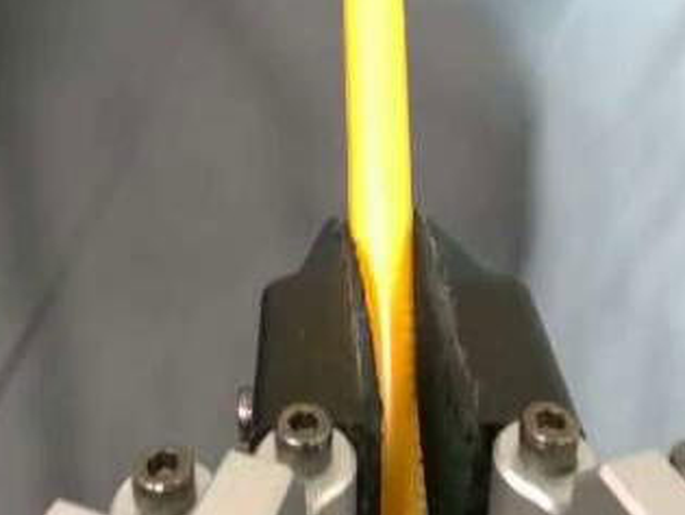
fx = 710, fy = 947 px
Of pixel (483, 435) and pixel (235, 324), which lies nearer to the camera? pixel (483, 435)
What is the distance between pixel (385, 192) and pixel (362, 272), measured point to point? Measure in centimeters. 1.3
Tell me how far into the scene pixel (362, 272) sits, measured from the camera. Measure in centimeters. 12.5
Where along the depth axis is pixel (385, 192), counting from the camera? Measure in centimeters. 13.0
